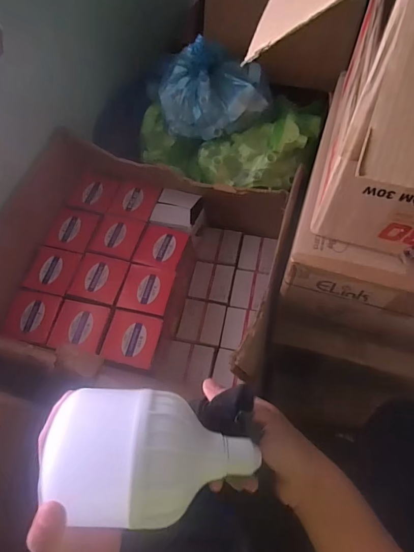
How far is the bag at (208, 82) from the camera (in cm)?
80.8
